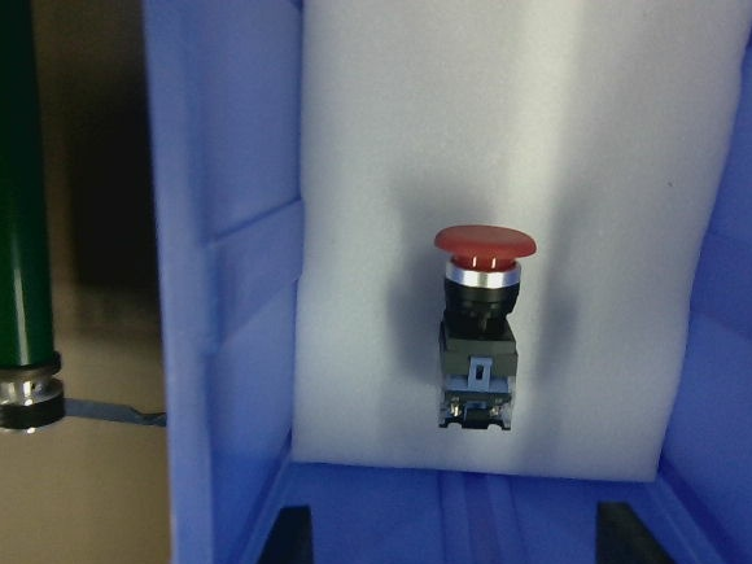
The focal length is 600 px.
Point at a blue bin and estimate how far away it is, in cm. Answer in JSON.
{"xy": [414, 545], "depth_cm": 24.5}
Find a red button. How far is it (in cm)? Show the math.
Location: (480, 246)
Edge pixels: (435, 245), (534, 252)
Apparent size = sqrt((534 - 435)^2 + (252 - 245)^2) = 99 px
Actual size: about 3.8 cm
Depth = focal length * actual size / apparent size = 600 * 3.8 / 99 = 23.0 cm
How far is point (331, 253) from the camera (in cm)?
26.9
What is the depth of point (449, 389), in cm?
24.0
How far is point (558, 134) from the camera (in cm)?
25.4
